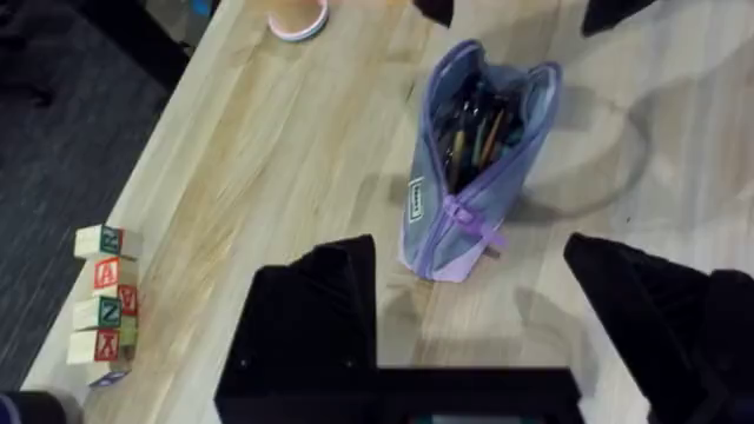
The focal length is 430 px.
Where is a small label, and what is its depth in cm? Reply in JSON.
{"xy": [415, 186], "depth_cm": 39.6}
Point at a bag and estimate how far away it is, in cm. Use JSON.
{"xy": [451, 222], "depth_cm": 34.8}
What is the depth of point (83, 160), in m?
1.766
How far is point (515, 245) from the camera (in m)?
0.415
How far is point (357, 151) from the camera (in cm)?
48.5
